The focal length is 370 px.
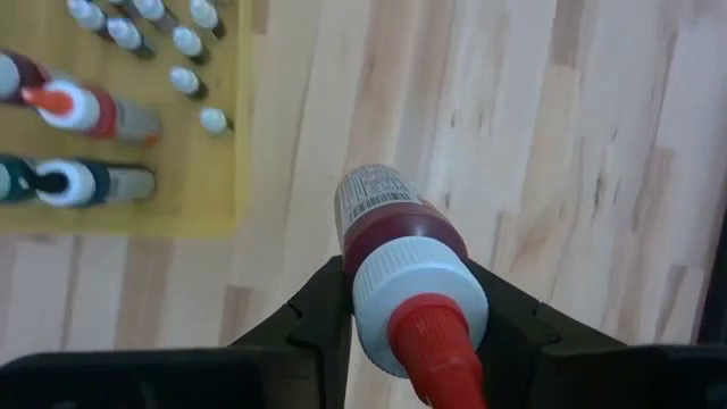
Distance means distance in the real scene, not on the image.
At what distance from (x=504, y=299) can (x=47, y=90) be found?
27.1 centimetres

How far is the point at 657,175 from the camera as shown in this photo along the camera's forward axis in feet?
1.230

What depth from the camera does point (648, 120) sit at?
0.370 m

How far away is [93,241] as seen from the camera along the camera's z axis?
320 millimetres

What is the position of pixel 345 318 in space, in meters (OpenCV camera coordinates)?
(-0.004, 0.026, 0.084)

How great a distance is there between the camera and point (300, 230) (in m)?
0.341

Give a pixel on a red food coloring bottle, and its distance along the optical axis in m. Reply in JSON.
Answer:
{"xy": [395, 232], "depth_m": 0.095}

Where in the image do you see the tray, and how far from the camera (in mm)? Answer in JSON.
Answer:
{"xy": [170, 218], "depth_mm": 326}

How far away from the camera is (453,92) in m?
0.349

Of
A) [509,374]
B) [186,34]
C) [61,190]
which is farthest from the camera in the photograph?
[186,34]

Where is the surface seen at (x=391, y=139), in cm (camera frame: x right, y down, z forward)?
(2.5, -6.3, 34.5)

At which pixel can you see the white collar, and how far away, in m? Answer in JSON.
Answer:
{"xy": [391, 283], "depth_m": 0.080}

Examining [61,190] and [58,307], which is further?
[58,307]

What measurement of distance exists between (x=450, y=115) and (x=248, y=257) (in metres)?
0.231

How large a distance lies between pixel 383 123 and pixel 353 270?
0.270 m

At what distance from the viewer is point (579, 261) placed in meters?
0.372

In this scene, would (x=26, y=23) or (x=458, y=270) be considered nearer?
(x=458, y=270)

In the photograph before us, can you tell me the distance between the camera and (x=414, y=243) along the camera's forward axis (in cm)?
8.7

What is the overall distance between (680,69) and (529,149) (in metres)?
0.181

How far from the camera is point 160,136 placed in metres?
0.321
